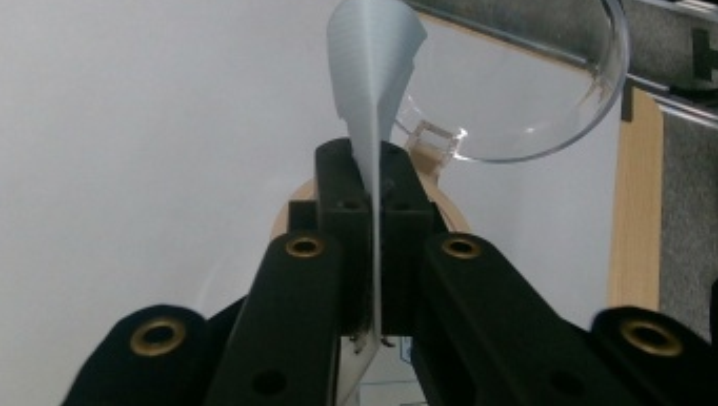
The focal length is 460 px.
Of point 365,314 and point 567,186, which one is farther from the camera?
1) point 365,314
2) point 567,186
2
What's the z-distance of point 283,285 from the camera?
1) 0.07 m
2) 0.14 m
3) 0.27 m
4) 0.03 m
1
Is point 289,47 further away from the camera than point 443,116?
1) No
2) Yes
2
